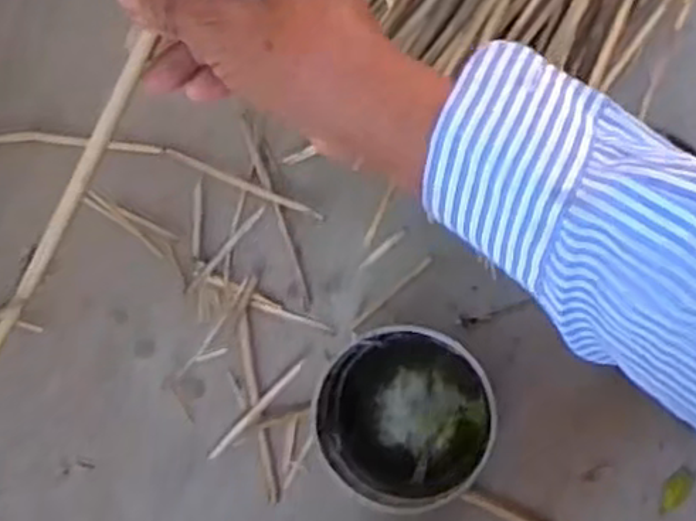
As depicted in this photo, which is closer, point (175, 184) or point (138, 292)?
point (138, 292)

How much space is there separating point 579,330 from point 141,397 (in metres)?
0.695

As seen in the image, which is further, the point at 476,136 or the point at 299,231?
the point at 299,231

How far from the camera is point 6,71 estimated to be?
3.431 ft

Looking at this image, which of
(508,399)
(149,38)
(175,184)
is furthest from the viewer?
(175,184)

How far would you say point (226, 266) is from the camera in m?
0.946

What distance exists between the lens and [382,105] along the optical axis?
378mm

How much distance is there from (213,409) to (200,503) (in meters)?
0.091

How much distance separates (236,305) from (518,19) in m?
0.381

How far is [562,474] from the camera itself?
2.853 feet

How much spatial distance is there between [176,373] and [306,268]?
173 mm

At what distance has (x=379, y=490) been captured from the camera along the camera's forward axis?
0.851 m

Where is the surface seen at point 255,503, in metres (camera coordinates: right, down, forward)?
(-0.089, 0.236, 0.927)

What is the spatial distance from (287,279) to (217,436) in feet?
0.553

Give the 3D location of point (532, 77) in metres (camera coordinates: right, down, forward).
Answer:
(0.070, -0.069, 0.357)

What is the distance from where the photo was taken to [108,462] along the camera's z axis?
0.991m

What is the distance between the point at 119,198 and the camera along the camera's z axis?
1002mm

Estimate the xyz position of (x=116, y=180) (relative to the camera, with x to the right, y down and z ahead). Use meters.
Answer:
(-0.242, -0.084, 1.028)

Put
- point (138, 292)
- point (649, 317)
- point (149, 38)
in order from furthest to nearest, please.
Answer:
1. point (138, 292)
2. point (149, 38)
3. point (649, 317)

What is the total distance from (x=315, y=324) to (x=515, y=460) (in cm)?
23.0

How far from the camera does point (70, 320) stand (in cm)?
98.2

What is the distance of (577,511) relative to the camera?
2.836ft

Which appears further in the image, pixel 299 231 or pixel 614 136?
pixel 299 231
